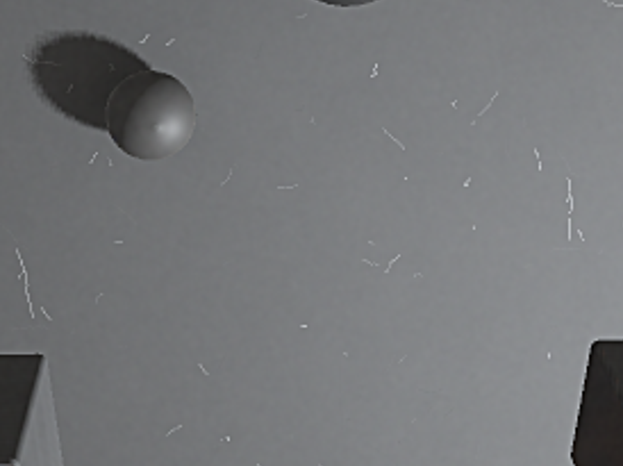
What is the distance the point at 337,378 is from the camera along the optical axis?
0.528 m

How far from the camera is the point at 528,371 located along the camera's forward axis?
559 mm

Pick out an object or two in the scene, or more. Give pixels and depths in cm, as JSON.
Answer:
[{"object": "ball", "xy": [151, 114], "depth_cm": 41.1}]

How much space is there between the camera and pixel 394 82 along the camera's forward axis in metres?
0.477

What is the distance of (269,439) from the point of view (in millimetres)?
531

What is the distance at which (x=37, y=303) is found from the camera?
46.9cm
